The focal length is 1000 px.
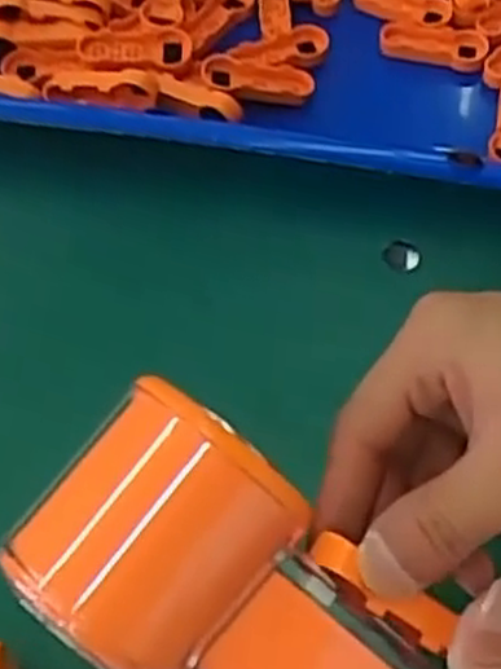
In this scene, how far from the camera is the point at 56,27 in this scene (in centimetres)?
45.3

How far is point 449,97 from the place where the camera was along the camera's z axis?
45.1 cm

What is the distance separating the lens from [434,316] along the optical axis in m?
0.262

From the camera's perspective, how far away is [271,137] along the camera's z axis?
0.415m

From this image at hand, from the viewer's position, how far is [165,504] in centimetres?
23.4

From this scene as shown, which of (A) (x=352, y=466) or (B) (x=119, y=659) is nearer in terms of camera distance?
(B) (x=119, y=659)

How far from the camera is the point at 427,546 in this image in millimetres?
253

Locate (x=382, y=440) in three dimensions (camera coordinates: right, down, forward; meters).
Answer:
(0.036, 0.029, 0.269)

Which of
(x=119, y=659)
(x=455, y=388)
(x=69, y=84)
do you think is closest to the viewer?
(x=119, y=659)

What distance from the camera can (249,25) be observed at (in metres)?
0.471

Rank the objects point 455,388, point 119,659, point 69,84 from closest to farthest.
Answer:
point 119,659
point 455,388
point 69,84

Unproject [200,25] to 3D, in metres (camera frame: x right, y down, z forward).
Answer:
(-0.023, -0.144, 0.467)

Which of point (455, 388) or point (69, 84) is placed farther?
point (69, 84)

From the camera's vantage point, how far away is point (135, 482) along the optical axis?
0.769 ft

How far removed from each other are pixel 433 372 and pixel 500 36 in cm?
26.0

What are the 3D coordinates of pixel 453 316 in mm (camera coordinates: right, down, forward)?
(53, -5, 260)

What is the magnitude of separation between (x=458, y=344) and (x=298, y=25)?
0.848 ft

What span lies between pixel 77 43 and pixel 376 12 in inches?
5.57

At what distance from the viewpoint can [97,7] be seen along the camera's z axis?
1.507 ft

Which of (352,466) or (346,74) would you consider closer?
(352,466)

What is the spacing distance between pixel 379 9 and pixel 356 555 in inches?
12.02

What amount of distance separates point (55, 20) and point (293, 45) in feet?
0.352

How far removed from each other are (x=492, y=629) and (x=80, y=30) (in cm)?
32.2
